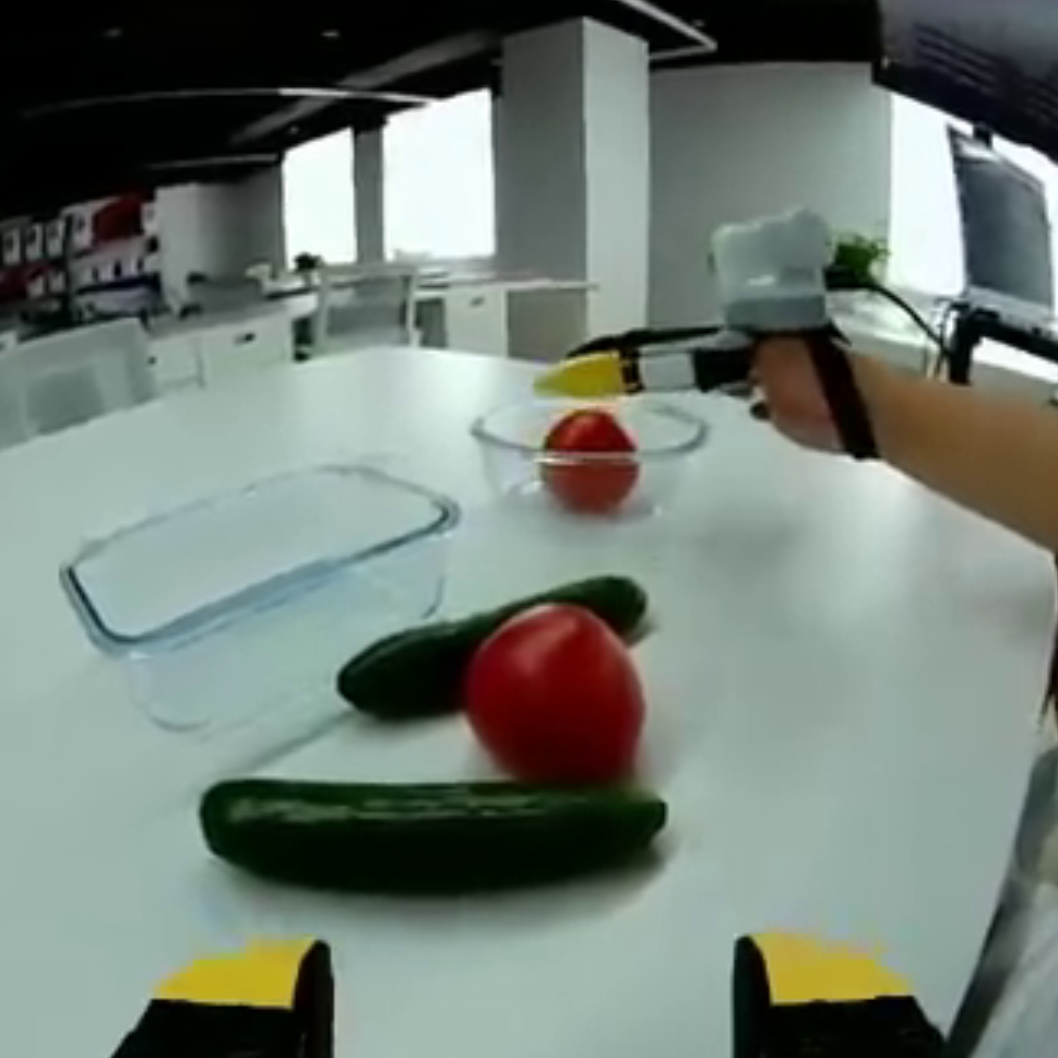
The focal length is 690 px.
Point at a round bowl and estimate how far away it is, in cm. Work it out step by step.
Pixel: (633, 479)
Opposite edges: (483, 458), (689, 458)
Size in the image = 689 - 483 = 206 px
Actual size ≈ 14.1 cm
Distance from the camera = focal length × actual size / size in the image = 690 × 14.1 / 206 = 47.2 cm
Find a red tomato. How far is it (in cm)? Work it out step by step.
Pixel: (555, 705)
Opposite edges: (466, 694), (640, 694)
Size in the image = 640 - 466 = 174 px
Actual size ≈ 6.3 cm
Distance from the camera = focal length × actual size / size in the image = 690 × 6.3 / 174 = 25.0 cm
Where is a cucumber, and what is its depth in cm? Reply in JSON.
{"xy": [293, 830], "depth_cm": 20.4}
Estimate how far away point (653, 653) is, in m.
0.341
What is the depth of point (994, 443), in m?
0.336
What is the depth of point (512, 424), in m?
0.533
